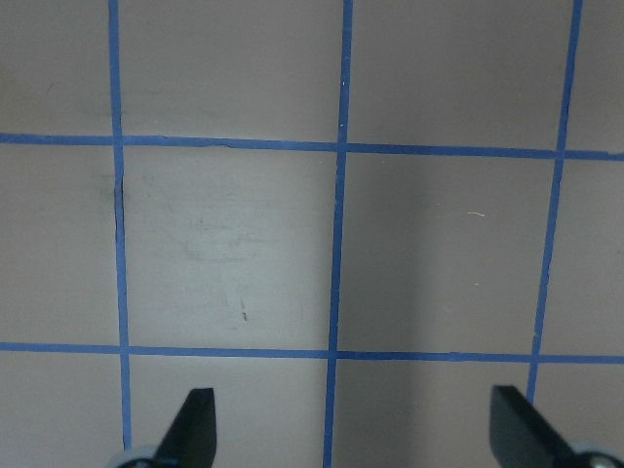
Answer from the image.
What's the camera depth reading for pixel [459, 179]?
A) 26.7 centimetres
B) 49.9 centimetres
C) 93.2 centimetres
Answer: B
Could you estimate how far pixel [598, 326] is from the camera?
A) 31.9 centimetres
B) 19.2 centimetres
C) 53.0 centimetres
Answer: C
For the log: distance between pixel [473, 345] and pixel [94, 371]?
A) 25.4 centimetres
B) 44.4 centimetres
Answer: B
Check: pixel [473, 345] nearer than 38 centimetres to camera?
A) No
B) Yes
Answer: A
Distance between pixel [411, 219] and pixel [459, 179] please
A) 6.8 centimetres
B) 4.4 centimetres
Answer: A
Is the gap between the camera and pixel [121, 360] smaller than 70 centimetres?
A) No
B) Yes
Answer: B
From this vantage point, how far off is pixel [558, 134]?
A) 22.8 centimetres
B) 49.3 centimetres
Answer: B
